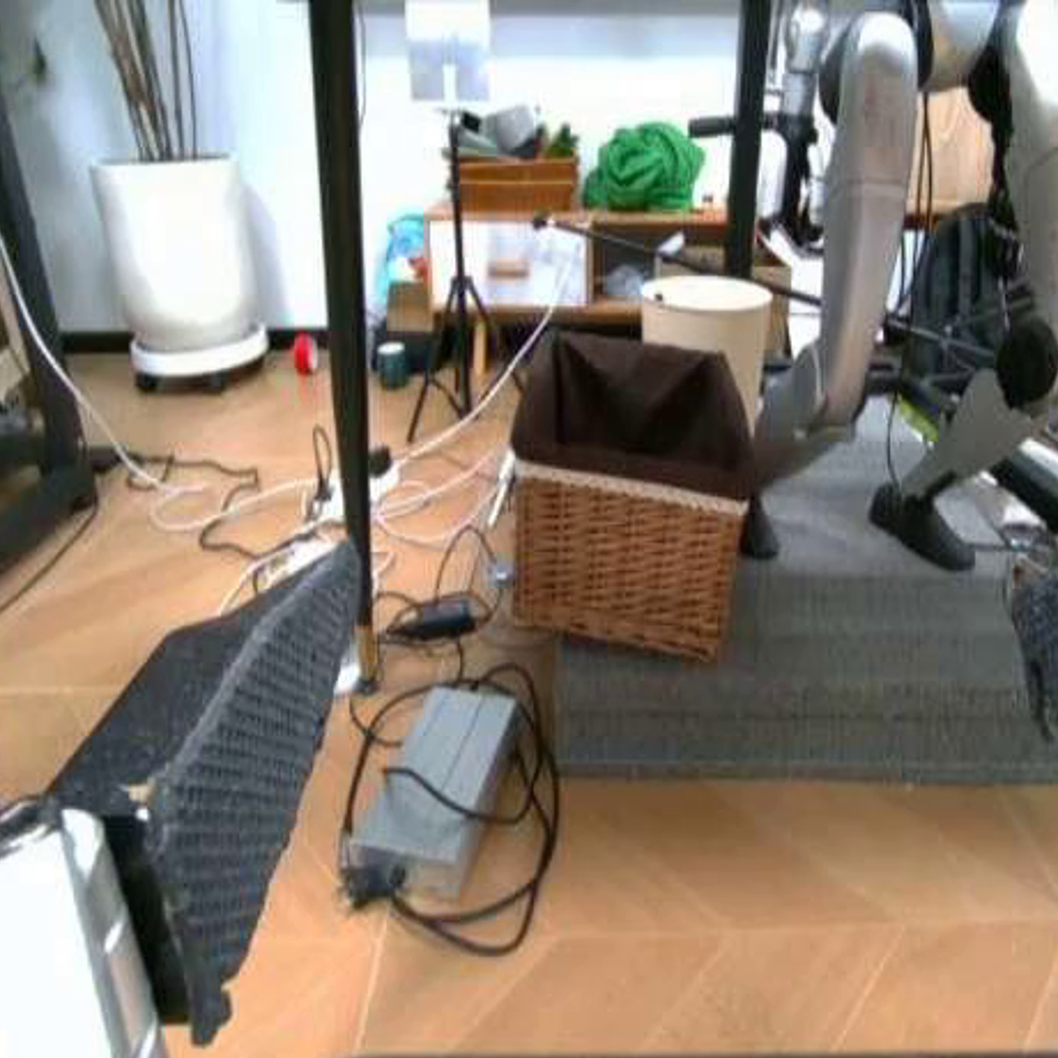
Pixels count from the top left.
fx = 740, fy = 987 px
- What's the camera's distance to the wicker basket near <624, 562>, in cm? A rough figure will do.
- About 97 centimetres.
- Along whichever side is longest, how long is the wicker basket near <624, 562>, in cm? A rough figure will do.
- About 28 centimetres.
